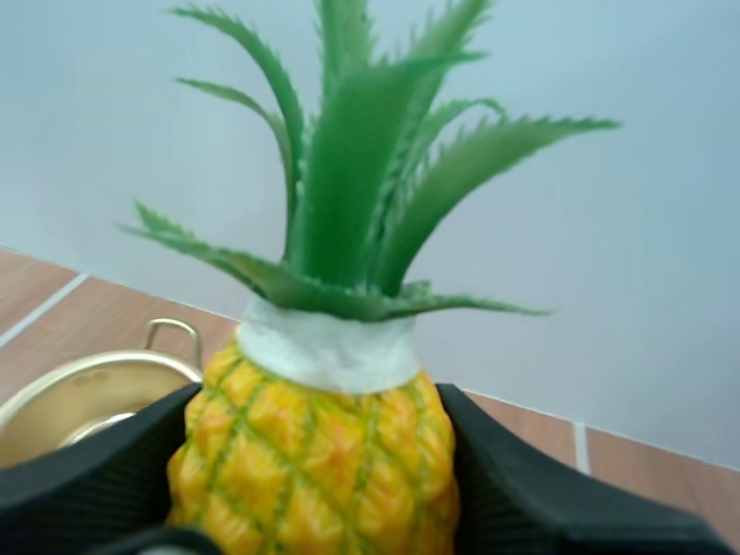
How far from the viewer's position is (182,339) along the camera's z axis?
504 mm

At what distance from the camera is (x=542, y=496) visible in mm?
64

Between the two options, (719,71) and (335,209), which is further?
(719,71)

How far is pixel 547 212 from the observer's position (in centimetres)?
34.0

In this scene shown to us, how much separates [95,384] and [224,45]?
0.288 m

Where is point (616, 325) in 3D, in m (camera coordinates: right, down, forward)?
(0.212, 0.038, 0.387)

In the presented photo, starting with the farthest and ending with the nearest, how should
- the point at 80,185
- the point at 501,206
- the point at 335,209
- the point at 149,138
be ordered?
the point at 80,185, the point at 149,138, the point at 501,206, the point at 335,209

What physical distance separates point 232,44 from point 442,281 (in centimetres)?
25.8

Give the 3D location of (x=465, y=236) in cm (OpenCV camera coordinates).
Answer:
(7.7, -3.8, 37.7)

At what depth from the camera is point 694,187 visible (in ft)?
0.976

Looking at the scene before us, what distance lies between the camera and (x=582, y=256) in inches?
13.96

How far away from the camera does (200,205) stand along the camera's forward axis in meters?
0.446

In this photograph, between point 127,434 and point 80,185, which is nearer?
point 127,434

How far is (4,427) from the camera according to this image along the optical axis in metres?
0.324

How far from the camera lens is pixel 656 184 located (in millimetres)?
303

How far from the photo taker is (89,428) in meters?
0.328

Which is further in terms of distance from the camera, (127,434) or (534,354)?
(534,354)

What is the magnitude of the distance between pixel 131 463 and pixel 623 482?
47.9 cm

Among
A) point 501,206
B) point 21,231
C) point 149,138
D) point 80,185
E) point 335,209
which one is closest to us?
point 335,209

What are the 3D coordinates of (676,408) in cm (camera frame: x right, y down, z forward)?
(29.2, 12.2, 42.6)

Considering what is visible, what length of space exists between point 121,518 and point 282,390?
0.124ft

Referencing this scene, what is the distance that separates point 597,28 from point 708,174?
12.1 centimetres

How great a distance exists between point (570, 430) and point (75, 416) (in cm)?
45.9
